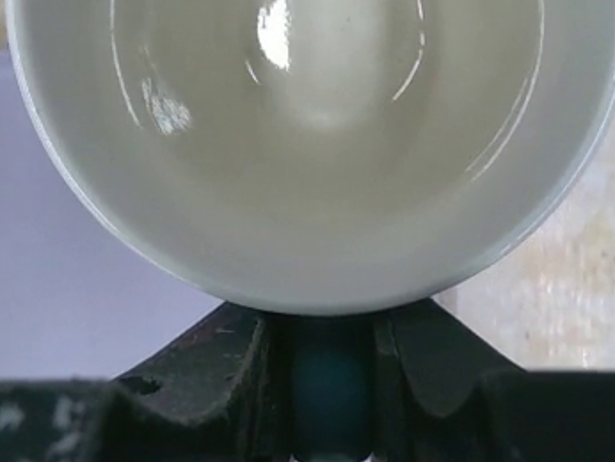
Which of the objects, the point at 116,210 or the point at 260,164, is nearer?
the point at 116,210

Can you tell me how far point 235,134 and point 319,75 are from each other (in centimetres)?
2.1

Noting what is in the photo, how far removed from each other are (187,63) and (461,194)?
53 mm

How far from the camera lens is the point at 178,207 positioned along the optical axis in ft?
0.35

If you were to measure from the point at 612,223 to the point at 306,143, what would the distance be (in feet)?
0.69

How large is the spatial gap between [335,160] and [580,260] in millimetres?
204

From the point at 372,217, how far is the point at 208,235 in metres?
0.03

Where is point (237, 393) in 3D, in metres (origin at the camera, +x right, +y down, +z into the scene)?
(-0.007, 0.017, 0.076)

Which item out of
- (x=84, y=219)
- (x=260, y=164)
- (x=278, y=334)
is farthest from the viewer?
(x=84, y=219)

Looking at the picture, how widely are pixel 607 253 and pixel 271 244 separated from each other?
0.748 feet

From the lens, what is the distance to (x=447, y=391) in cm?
7.5

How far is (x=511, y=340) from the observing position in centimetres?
29.9

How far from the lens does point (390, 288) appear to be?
3.87 inches

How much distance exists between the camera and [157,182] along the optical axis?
0.11 metres

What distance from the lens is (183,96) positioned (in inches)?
4.77

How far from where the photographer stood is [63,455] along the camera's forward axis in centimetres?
3.4

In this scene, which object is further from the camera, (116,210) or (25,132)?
(25,132)

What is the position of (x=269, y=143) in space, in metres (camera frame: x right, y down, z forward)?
(-0.007, -0.016, 0.129)

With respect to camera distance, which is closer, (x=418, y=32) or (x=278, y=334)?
(x=278, y=334)

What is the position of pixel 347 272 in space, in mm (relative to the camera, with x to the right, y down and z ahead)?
(6, 6, 103)

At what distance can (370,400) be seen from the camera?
0.339 ft

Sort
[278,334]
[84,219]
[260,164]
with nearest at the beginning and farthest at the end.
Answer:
[278,334] < [260,164] < [84,219]

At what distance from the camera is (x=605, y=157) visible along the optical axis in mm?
292
